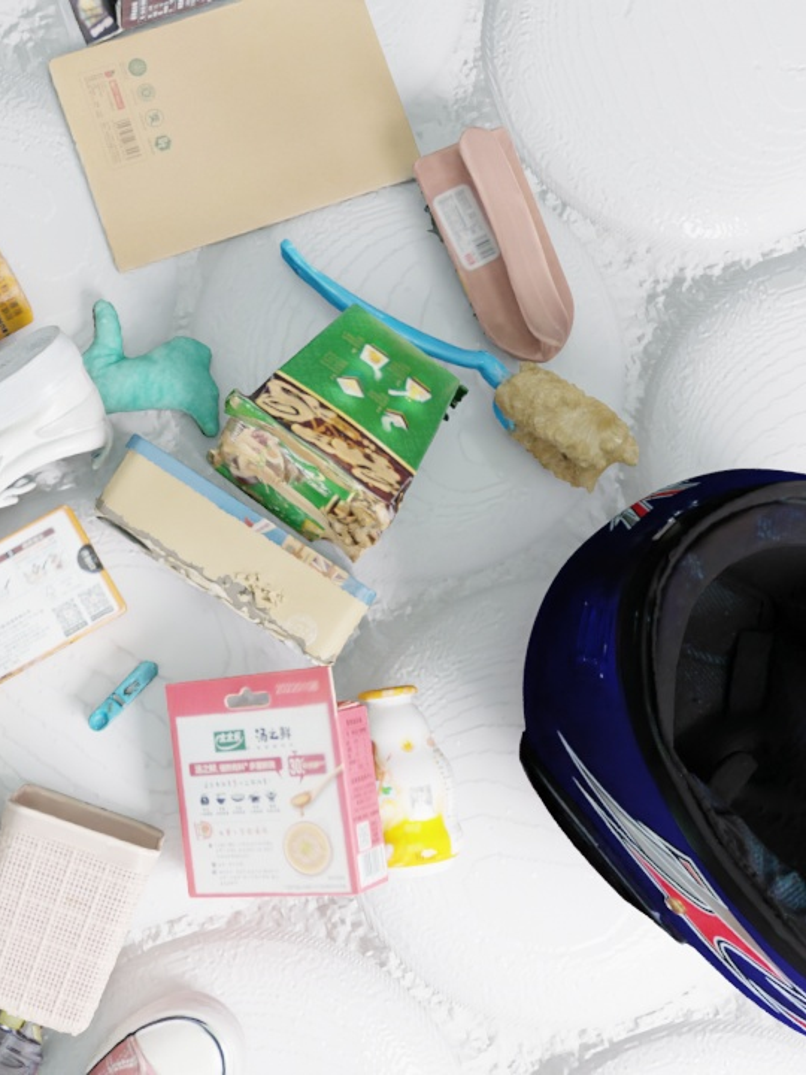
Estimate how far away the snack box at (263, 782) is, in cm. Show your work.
Edge pixels: (263, 672), (289, 897)
True size across the view ≈ 13.0 cm
Apparent size = √((289 - 263)² + (897 - 672)²) = 226 px
Focal length ≈ 1370 px
Depth = focal length · true size / apparent size = 1370 · 13.0 / 226 = 78.8 cm
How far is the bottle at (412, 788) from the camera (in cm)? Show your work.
Edge pixels: (394, 686), (426, 866)
True size across the view ≈ 10.8 cm
Apparent size = √((426 - 394)² + (866 - 686)²) = 183 px
Depth = focal length · true size / apparent size = 1370 · 10.8 / 183 = 80.9 cm
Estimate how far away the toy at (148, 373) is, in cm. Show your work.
Edge pixels: (82, 356), (218, 388)
True size across the view ≈ 8.6 cm
Apparent size = √((218 - 82)² + (388 - 356)²) = 140 px
Depth = focal length · true size / apparent size = 1370 · 8.6 / 140 = 84.2 cm
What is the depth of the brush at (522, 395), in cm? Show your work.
Edge pixels: (287, 239), (599, 474)
True size across the view ≈ 23.9 cm
Apparent size = √((599 - 287)² + (474 - 239)²) = 391 px
Depth = focal length · true size / apparent size = 1370 · 23.9 / 391 = 83.7 cm
